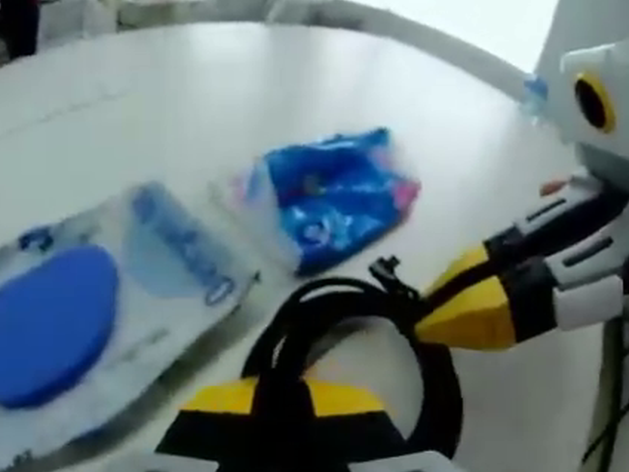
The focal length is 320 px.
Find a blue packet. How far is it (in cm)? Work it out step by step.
Location: (334, 196)
Endpoints: (293, 145), (357, 252)
Size in pixels = √((357 - 293)² + (252 - 145)²) = 125 px
True size ≈ 7.5 cm
Distance = focal length × true size / size in pixels = 320 × 7.5 / 125 = 19.2 cm
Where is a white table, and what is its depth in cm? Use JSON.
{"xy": [163, 92], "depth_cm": 33.7}
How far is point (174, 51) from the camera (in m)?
0.511
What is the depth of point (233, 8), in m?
1.855
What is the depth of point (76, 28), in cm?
138.2
